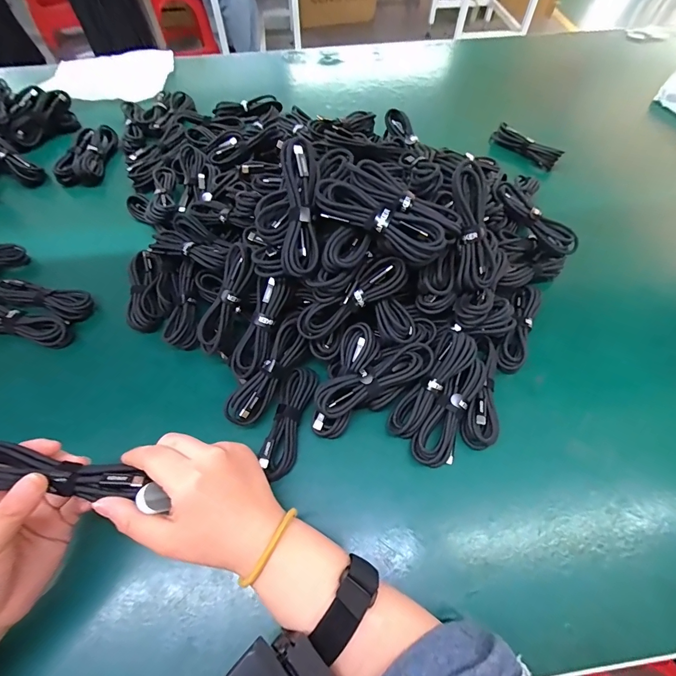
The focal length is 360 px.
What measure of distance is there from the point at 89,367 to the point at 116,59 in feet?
2.309

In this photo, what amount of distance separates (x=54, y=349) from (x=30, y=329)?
3.9 cm

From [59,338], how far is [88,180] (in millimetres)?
299

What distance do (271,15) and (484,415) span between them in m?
2.768

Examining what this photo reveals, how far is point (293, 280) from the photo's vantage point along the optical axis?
35.5 centimetres

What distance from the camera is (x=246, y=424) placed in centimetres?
34.7

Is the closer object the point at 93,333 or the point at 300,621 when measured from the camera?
the point at 300,621

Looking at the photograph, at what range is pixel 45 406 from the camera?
41.4 centimetres

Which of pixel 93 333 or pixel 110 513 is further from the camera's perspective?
pixel 93 333

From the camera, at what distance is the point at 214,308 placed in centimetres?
36.1

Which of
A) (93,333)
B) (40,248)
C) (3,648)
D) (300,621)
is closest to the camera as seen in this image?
(300,621)

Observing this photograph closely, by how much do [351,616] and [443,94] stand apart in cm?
80.7

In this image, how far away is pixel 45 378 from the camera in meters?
0.411

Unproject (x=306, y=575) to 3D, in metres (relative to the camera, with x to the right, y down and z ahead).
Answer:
(-0.021, 0.155, 0.238)

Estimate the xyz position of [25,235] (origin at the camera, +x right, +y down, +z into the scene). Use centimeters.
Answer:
(-45.4, -14.9, 52.9)

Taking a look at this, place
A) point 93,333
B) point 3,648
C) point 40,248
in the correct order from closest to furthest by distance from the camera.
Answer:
point 3,648 < point 93,333 < point 40,248

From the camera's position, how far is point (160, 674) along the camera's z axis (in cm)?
26.8

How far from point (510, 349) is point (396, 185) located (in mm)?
215

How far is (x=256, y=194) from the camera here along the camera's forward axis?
390mm

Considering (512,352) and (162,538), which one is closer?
(162,538)

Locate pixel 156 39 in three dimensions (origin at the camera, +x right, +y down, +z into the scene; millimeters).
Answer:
(-741, -1218, 1485)

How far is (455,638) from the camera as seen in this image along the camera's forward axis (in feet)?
0.769

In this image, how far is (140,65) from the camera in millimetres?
778
